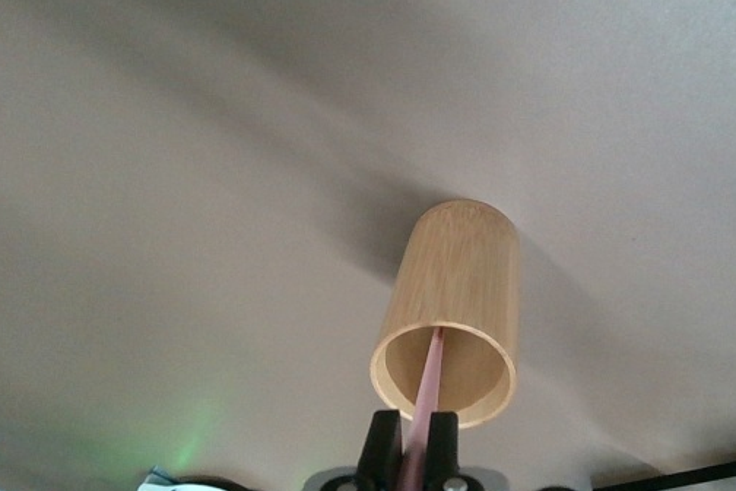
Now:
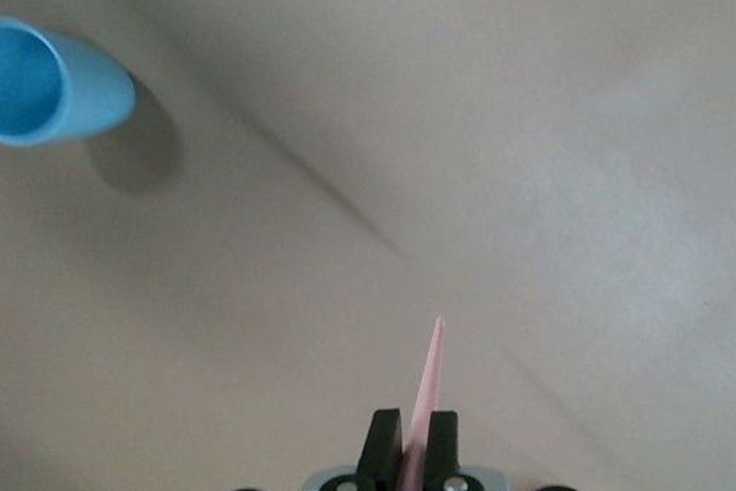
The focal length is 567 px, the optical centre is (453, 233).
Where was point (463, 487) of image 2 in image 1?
on the gripper
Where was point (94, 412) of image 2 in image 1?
out of view
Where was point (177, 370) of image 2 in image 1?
out of view
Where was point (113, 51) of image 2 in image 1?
out of view
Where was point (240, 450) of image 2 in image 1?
[28, 181]
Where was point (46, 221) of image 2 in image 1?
out of view
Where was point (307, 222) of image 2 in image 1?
out of view
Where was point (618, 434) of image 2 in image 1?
[493, 94]
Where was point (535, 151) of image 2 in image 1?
out of view
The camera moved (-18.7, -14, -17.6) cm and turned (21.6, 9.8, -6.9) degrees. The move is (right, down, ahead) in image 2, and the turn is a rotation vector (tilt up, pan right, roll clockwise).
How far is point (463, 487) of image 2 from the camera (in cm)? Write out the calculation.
Same point in image 1: it moves with the camera, so can't triangulate
Depth by eye ≈ 11.6 cm
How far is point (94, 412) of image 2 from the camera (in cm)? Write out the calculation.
Same point in image 1: out of view, so can't triangulate
Depth by eye ≈ 52.4 cm
